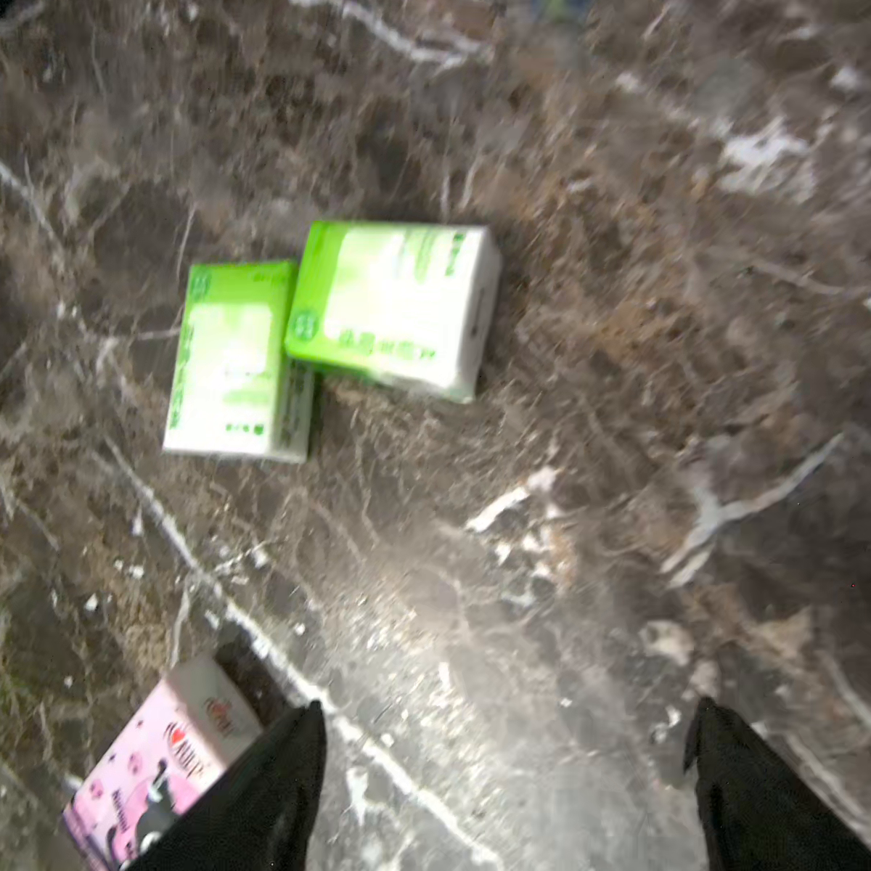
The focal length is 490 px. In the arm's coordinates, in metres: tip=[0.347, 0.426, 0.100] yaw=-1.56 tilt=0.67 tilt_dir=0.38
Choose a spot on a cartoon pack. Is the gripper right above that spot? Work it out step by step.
Cartoon pack: at (151, 761)
Going straight down, the gripper lands at: (565, 636)
Offset right in the picture ~ -0.152 m
Offset up in the picture ~ -0.047 m
Picture right, in the arm's axes = (cos(yaw), sin(yaw)) = (cos(-1.56), sin(-1.56)) = (0.011, -1.000)
Picture up, in the arm's axes = (-sin(yaw), cos(yaw)) = (1.000, 0.011)
Move = offset right * picture right + offset up * picture up = -0.152 * (0.011, -1.000) + (-0.047) * (1.000, 0.011) = (-0.049, 0.151) m
Target = tip + move = (0.347, 0.426) + (-0.049, 0.151) = (0.298, 0.577) m
Length of the move = sqrt((-0.049)**2 + 0.151**2) = 0.159 m
Lined up (within 0.02 m)? 0.159 >= 0.02, so no
